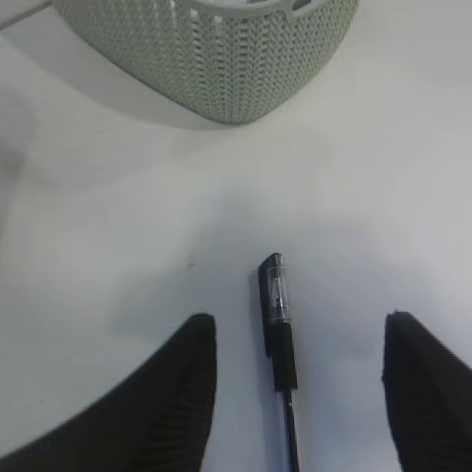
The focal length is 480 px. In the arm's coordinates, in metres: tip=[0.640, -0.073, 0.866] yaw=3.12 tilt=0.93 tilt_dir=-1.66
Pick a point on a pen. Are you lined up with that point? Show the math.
Pen: at (280, 339)
Spot straight below the gripper: (275, 422)
Gap right in the image ≈ 0.001 m
Gap up in the image ≈ 0.036 m
Image right, in the arm's axes = (cos(yaw), sin(yaw)) = (cos(3.12), sin(3.12)) = (-1.000, 0.022)
Image up, in the arm's axes = (-sin(yaw), cos(yaw)) = (-0.022, -1.000)
Move = gap right * image right + gap up * image up = 0.001 * (-1.000, 0.022) + 0.036 * (-0.022, -1.000) = (-0.002, -0.036) m
Target = tip + move = (0.640, -0.073) + (-0.002, -0.036) = (0.638, -0.109) m
Length of the move = sqrt((-0.002)^2 + (-0.036)^2) = 0.036 m
Lined up (within 0.02 m)? 0.036 >= 0.02, so no
